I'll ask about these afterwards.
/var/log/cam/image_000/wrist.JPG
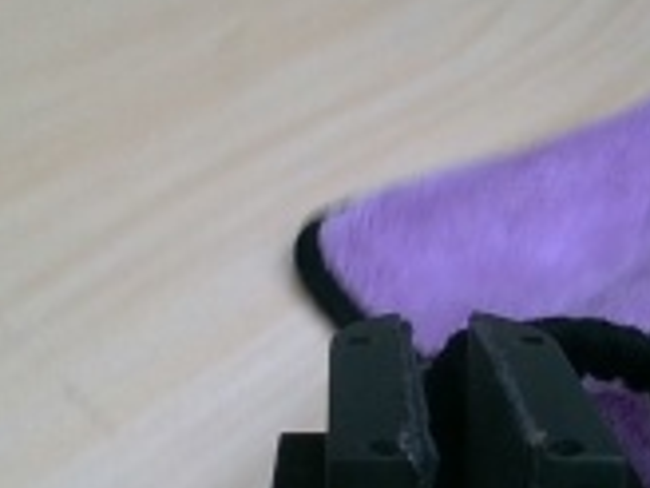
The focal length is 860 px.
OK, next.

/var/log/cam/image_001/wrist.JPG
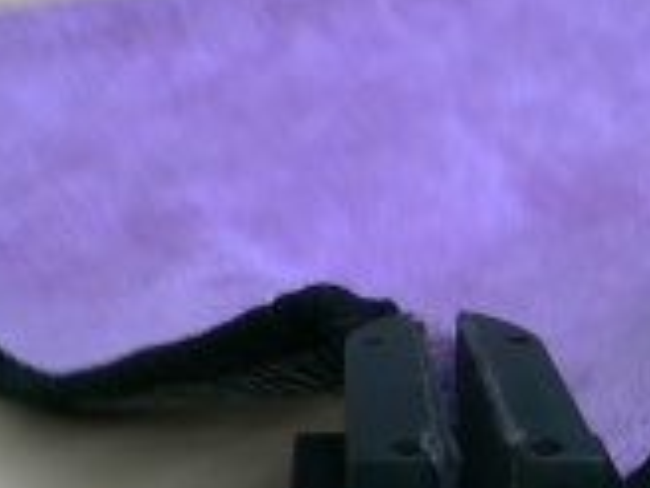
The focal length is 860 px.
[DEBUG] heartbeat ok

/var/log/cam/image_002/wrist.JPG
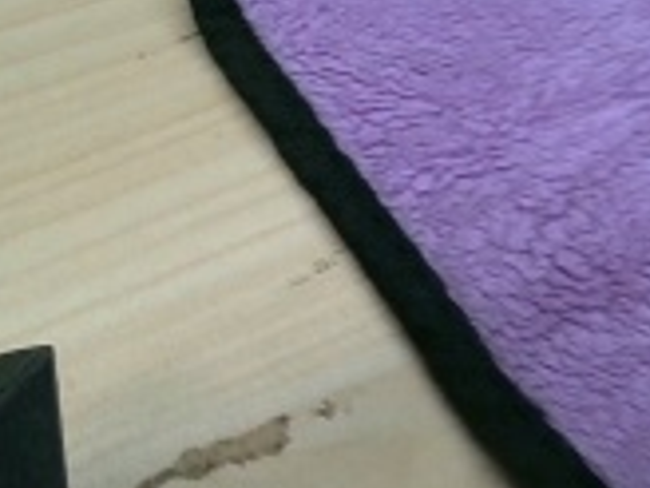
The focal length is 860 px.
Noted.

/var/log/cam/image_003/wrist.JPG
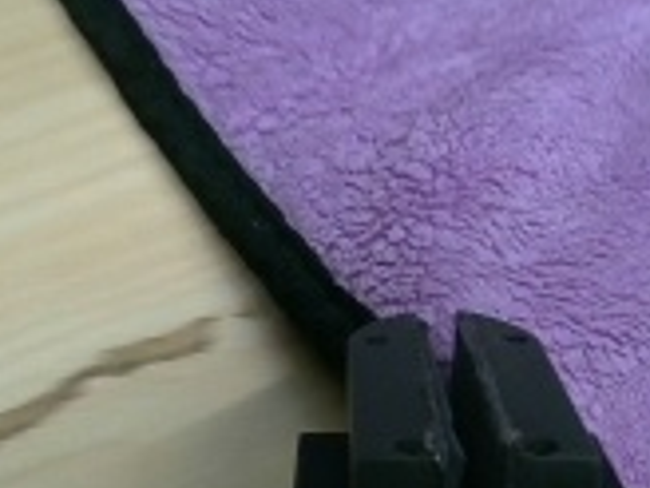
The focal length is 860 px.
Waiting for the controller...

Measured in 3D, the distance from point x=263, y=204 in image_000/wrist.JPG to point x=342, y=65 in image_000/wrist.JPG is 7.7 cm.
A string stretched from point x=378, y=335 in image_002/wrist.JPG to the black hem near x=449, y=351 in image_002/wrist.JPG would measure 1.2 cm.
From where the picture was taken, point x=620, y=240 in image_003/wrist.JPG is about 13.6 cm away.
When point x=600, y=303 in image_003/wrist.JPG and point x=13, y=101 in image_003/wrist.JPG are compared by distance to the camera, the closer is point x=600, y=303 in image_003/wrist.JPG.
